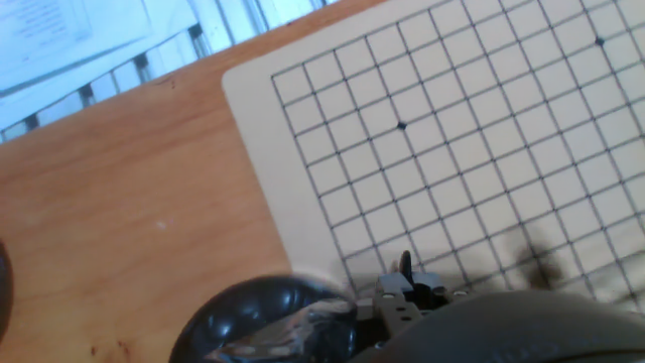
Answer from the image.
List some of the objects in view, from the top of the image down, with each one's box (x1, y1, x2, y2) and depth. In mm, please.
1. white go board: [224, 0, 645, 310]; 310 mm
2. white paper sheet: [0, 0, 197, 129]; 331 mm
3. white paper sheet: [0, 0, 151, 93]; 331 mm
4. black glossy bowl: [0, 240, 13, 342]; 311 mm
5. black glossy bowl: [169, 276, 346, 363]; 273 mm

